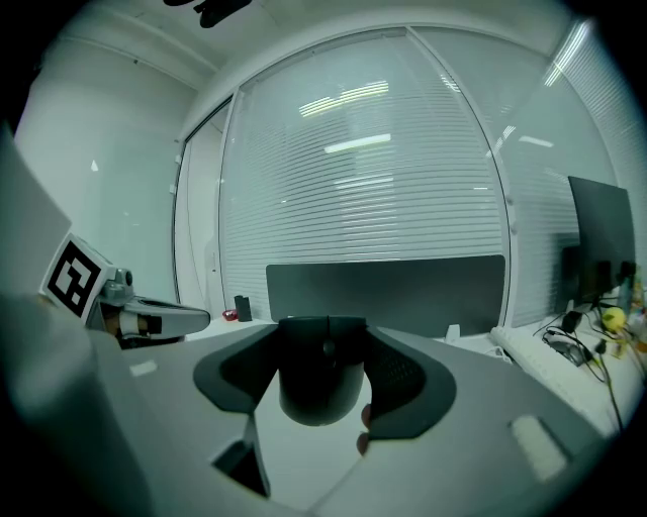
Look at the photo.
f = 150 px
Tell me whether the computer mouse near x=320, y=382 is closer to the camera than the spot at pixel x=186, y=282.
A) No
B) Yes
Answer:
B
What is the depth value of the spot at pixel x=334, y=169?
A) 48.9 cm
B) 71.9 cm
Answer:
A
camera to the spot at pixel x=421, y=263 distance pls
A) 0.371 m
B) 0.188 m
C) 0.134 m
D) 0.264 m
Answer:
A
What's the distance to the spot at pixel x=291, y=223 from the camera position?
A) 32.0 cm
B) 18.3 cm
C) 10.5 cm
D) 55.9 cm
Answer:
D
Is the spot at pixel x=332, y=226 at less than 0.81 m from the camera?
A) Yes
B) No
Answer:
A
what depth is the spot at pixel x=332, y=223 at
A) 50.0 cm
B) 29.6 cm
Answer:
A
